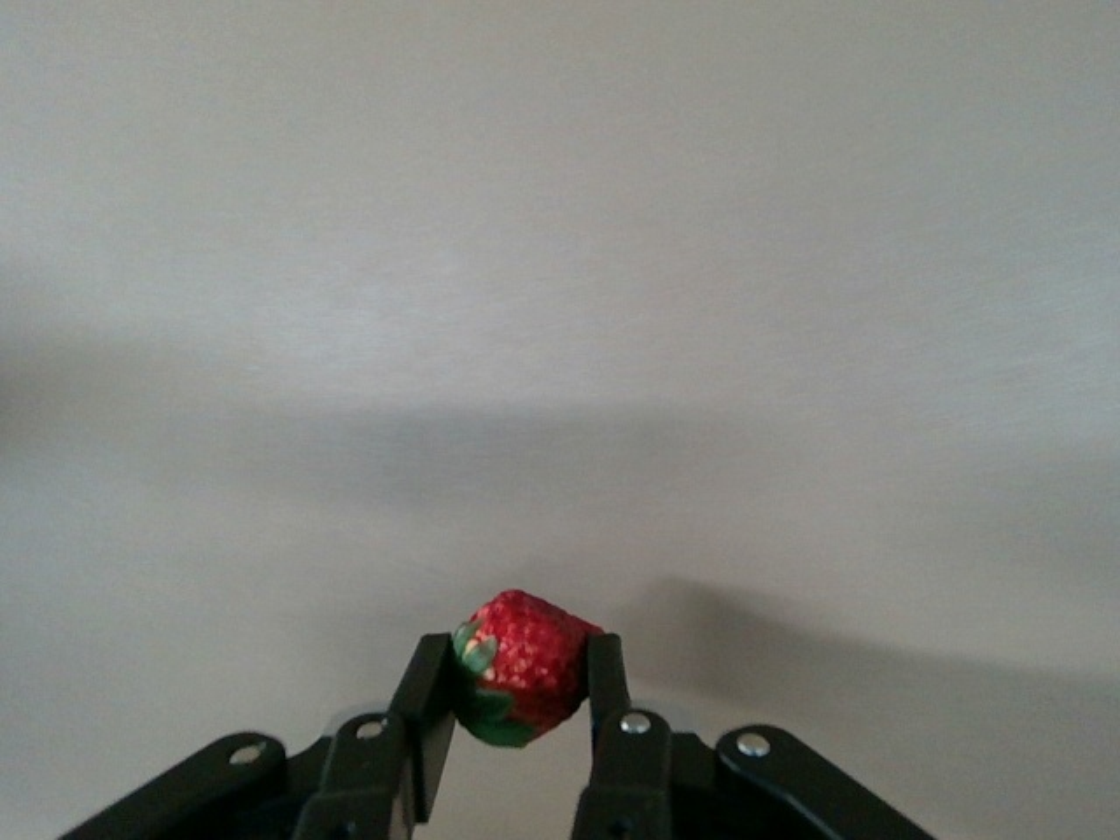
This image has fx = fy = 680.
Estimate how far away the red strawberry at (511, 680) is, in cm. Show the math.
Physical size ≈ 3.1 cm
Edge pixels: (483, 740), (549, 603)
Size in the image = sqrt((549 - 483)^2 + (740 - 603)^2) = 152 px
Depth = focal length * physical size / size in the image = 680 * 3.1 / 152 = 13.9 cm
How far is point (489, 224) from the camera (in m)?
0.22
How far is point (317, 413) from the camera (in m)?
0.25
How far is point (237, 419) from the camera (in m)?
0.26
